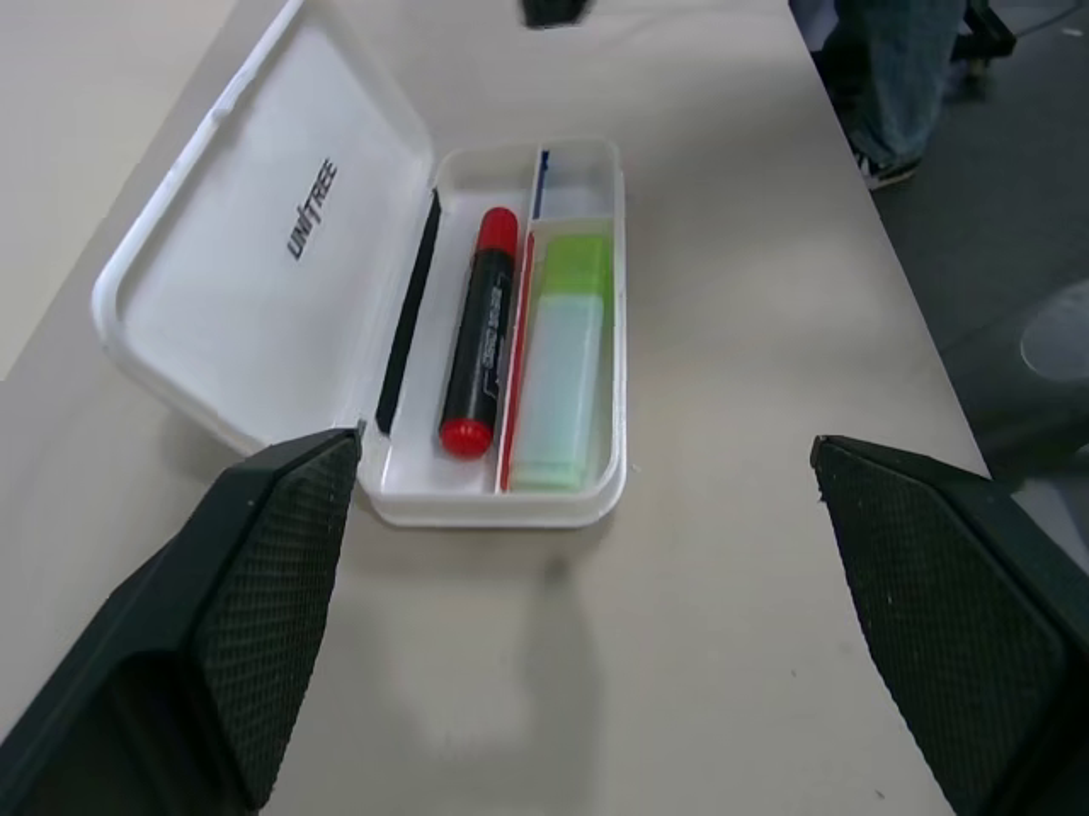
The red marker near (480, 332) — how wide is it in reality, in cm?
About 1.6 centimetres.
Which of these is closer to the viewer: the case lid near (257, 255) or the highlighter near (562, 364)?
The case lid.
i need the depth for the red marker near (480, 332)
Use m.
About 0.232 metres.
